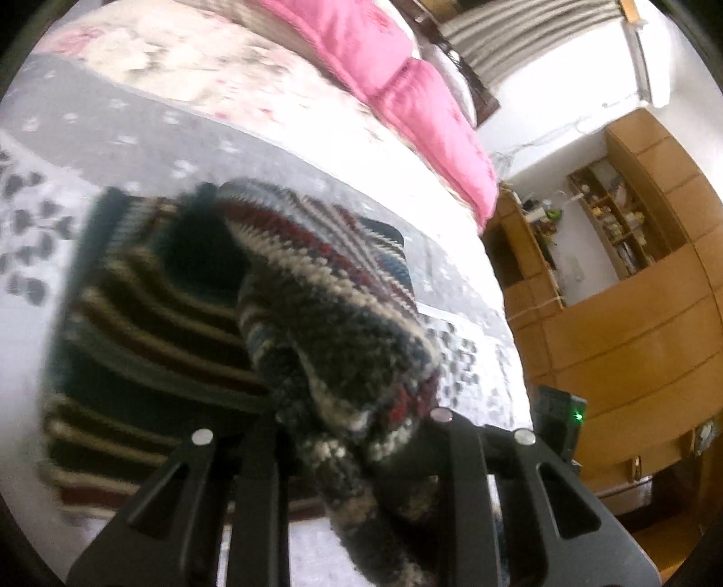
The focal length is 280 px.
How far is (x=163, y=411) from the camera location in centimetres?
13.9

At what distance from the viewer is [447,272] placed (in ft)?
1.59

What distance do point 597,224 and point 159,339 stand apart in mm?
2806

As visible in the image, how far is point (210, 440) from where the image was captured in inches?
2.57

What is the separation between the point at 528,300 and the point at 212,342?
80.23 inches

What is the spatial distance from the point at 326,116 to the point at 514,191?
237.0 cm

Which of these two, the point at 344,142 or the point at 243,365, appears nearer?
the point at 243,365

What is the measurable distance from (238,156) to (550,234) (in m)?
2.77

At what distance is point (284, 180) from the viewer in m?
0.29

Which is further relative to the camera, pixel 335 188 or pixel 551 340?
pixel 551 340

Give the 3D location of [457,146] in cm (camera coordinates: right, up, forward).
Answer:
(29.7, 47.3, 73.8)

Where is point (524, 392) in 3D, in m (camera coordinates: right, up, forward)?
(0.482, -0.278, 0.698)

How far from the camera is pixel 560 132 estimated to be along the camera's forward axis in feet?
5.05

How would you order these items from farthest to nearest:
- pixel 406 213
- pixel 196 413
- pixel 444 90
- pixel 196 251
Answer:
1. pixel 444 90
2. pixel 406 213
3. pixel 196 251
4. pixel 196 413

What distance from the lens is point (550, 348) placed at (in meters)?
1.56

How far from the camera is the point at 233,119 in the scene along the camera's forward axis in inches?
10.28

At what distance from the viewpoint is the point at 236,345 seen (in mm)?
193

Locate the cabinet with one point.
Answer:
(633, 325)
